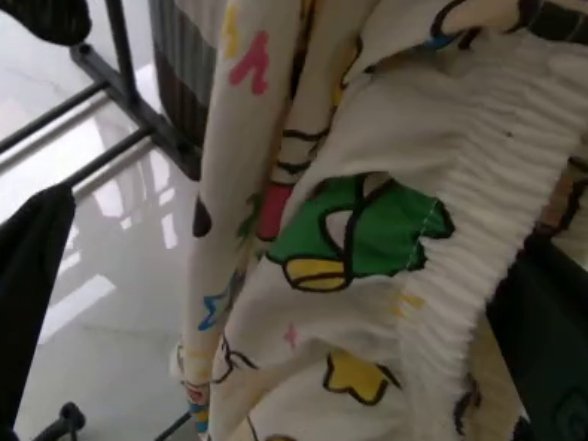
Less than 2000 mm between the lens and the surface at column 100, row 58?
Yes.

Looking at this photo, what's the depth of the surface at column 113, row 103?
Looks like 98.5 cm.

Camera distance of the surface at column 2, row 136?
90.2 cm, roughly.

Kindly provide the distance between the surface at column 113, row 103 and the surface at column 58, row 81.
Straight line: 13.9 cm.

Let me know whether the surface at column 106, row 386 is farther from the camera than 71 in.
No.

